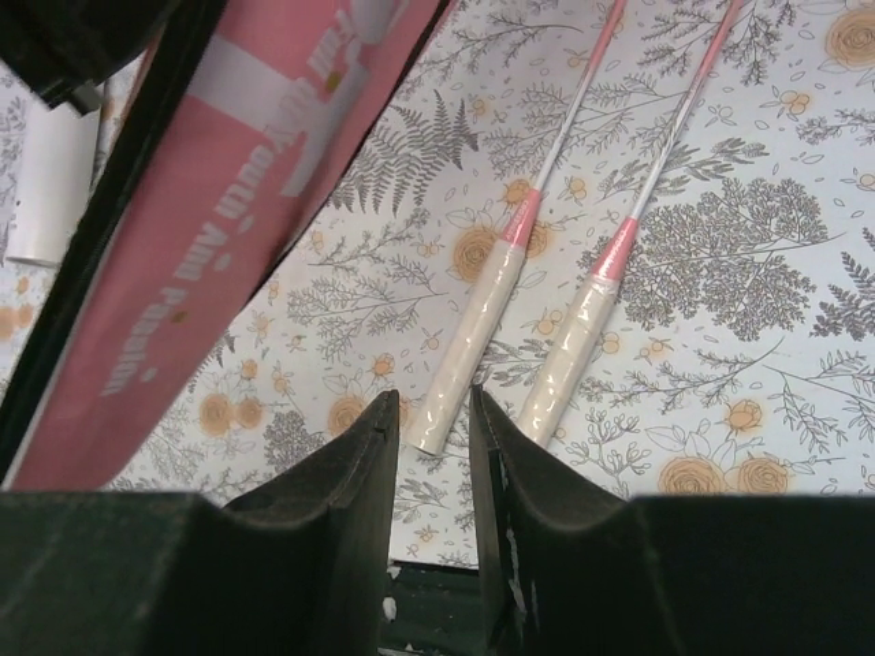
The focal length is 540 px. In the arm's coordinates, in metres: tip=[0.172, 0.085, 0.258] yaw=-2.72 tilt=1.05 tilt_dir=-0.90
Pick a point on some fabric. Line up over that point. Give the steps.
Fabric: pixel (730, 376)
Going straight down, the gripper lands at: (578, 402)
Gap right in the picture ≈ 0.097 m
Gap up in the picture ≈ 0.016 m
Picture right, in the arm's axes = (cos(yaw), sin(yaw)) = (cos(-2.72), sin(-2.72)) = (-0.912, -0.409)
Picture up, in the arm's axes = (-sin(yaw), cos(yaw)) = (0.409, -0.912)
Move = gap right × picture right + gap up × picture up = 0.097 × (-0.912, -0.409) + 0.016 × (0.409, -0.912) = (-0.082, -0.054) m
New position = tip + move = (0.172, 0.085) + (-0.082, -0.054) = (0.090, 0.031) m
Length of the move = √((-0.082)² + (-0.054)²) = 0.098 m
Already lined up (within 0.02 m)? 0.098 ≥ 0.02, so no
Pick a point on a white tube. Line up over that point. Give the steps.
White tube: pixel (591, 308)
Going straight down, the gripper lands at: (578, 402)
Gap right in the picture ≈ 0.014 m
Gap up in the picture ≈ 0.063 m
Picture right, in the arm's axes = (cos(yaw), sin(yaw)) = (cos(-2.72), sin(-2.72)) = (-0.912, -0.409)
Picture up, in the arm's axes = (-sin(yaw), cos(yaw)) = (0.409, -0.912)
Move = gap right × picture right + gap up × picture up = 0.014 × (-0.912, -0.409) + 0.063 × (0.409, -0.912) = (0.013, -0.063) m
New position = tip + move = (0.172, 0.085) + (0.013, -0.063) = (0.185, 0.022) m
Length of the move = √(0.013² + (-0.063)²) = 0.064 m
Already lined up (within 0.02 m)? 0.064 ≥ 0.02, so no
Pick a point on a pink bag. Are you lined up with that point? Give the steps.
Pink bag: pixel (293, 81)
Going straight down, the gripper lands at: (578, 402)
Gap right in the picture ≈ -0.082 m
Gap up in the picture ≈ 0.138 m
Picture right, in the arm's axes = (cos(yaw), sin(yaw)) = (cos(-2.72), sin(-2.72)) = (-0.912, -0.409)
Picture up, in the arm's axes = (-sin(yaw), cos(yaw)) = (0.409, -0.912)
Move = gap right × picture right + gap up × picture up = -0.082 × (-0.912, -0.409) + 0.138 × (0.409, -0.912) = (0.131, -0.092) m
New position = tip + move = (0.172, 0.085) + (0.131, -0.092) = (0.303, -0.007) m
Length of the move = √(0.131² + (-0.092)²) = 0.160 m
Lined up (within 0.02 m)? 0.160 ≥ 0.02, so no
